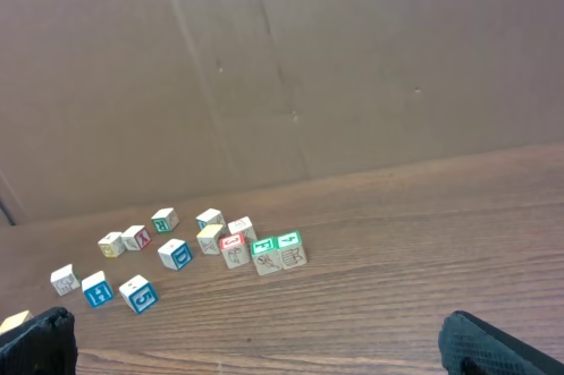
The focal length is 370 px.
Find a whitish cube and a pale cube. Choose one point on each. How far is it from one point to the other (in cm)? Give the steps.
Whitish cube: pixel (175, 254), depth ≈ 50.4 cm
Pale cube: pixel (233, 246), depth ≈ 46.3 cm
Gap in the image plane ≈ 8.5 cm
Depth gap = 50.4 − 46.3 = 4.1 cm
Total distance = √(gap in the image plane² + depth gap²) = √(8.5² + 4.1²) = 9.4 cm
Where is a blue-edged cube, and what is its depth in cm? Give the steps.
Position in the image: (137, 290)
Opposite edges: (129, 280), (148, 308)
Size in the image = √((148 − 129)² + (308 − 280)²) = 34 px
True size ≈ 4.2 cm
Depth = focal length × true size / size in the image = 370 × 4.2 / 34 = 45.7 cm
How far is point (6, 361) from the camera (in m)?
0.066
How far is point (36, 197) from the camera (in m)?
0.923
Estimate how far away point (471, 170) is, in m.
0.512
